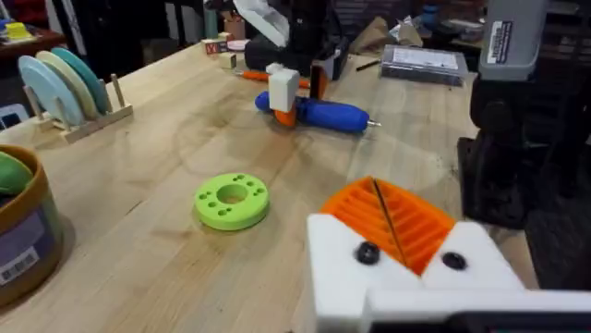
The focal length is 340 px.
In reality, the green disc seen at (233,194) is 8.6 centimeters wide.
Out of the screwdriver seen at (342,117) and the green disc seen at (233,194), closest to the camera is the green disc.
